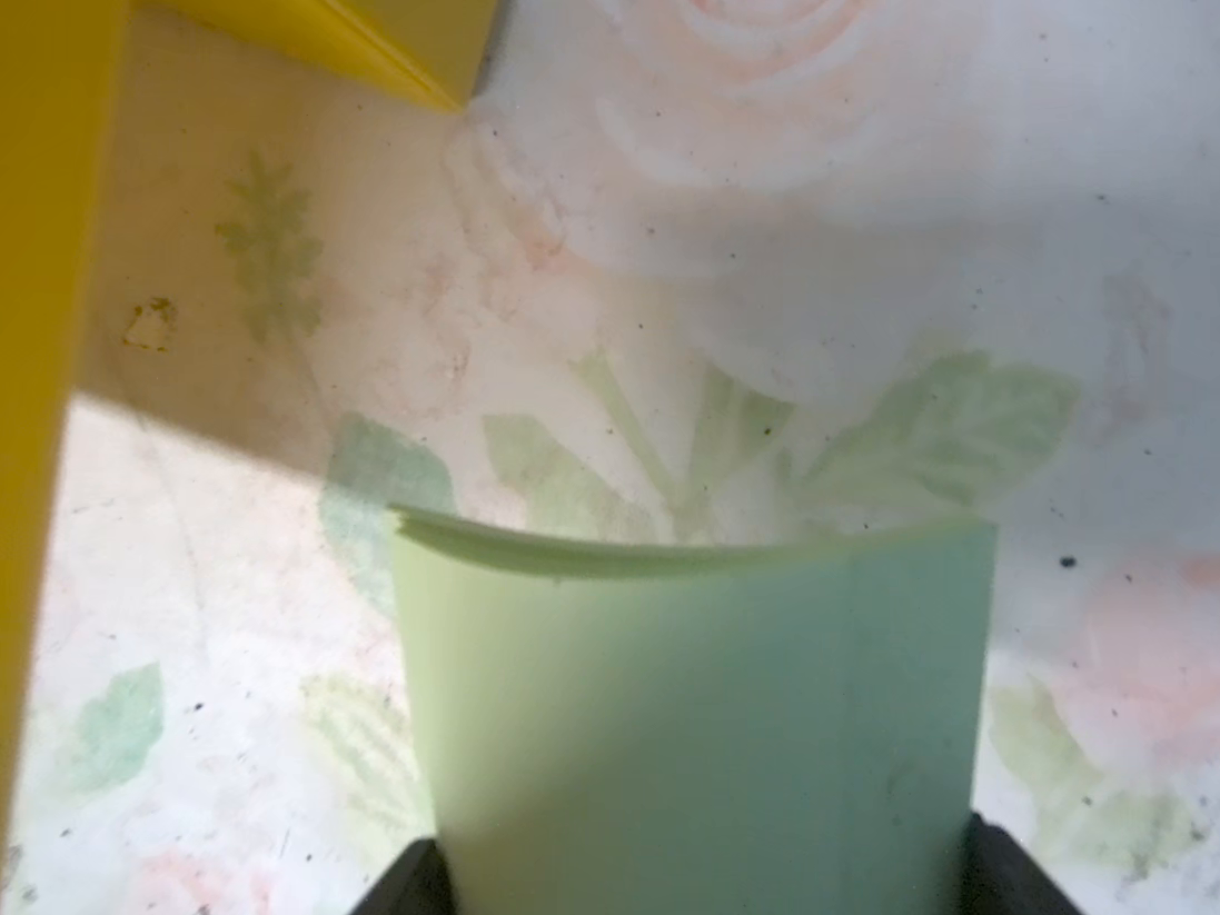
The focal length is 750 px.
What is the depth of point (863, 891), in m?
0.078
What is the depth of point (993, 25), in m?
0.142
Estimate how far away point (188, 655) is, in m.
0.167
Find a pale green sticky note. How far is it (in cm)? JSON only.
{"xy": [696, 758], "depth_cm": 7.1}
